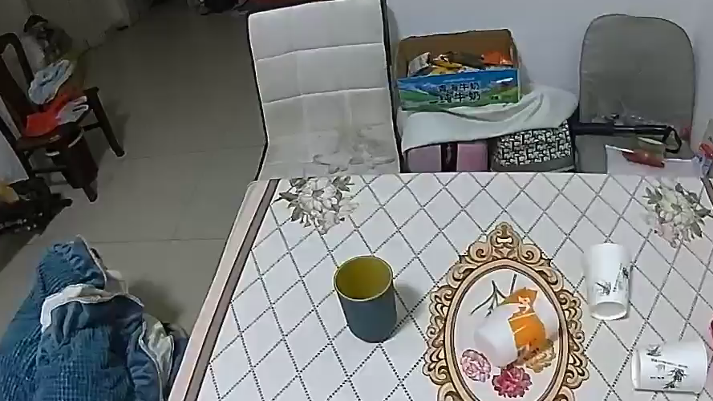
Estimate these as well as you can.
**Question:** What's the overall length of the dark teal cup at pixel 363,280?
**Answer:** 11.4 centimeters

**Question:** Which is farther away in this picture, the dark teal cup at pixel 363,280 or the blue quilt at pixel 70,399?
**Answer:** the blue quilt

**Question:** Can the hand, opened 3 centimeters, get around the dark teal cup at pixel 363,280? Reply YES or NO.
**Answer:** NO

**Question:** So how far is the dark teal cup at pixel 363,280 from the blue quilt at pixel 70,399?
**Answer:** 73.4 centimeters

